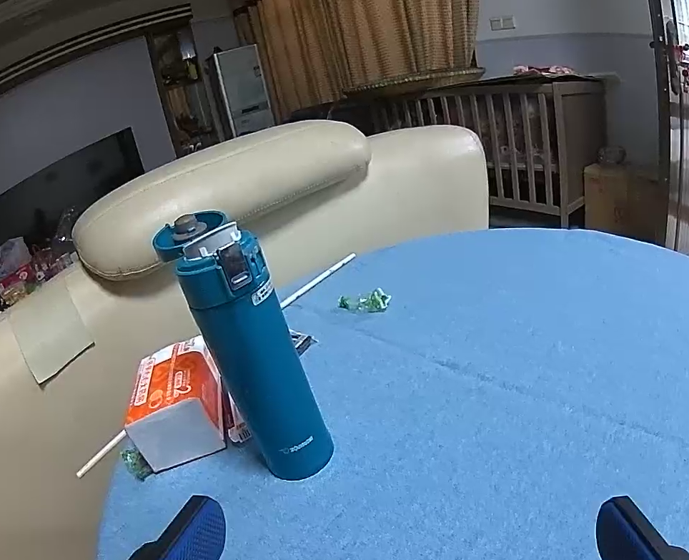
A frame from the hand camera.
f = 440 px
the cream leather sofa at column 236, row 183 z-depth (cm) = 65
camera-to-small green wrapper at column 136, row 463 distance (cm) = 41
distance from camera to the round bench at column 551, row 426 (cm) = 33
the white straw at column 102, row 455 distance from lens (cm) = 45
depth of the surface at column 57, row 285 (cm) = 58
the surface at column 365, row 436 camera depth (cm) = 38
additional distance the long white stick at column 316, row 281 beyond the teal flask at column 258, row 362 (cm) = 41
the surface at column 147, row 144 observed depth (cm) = 409
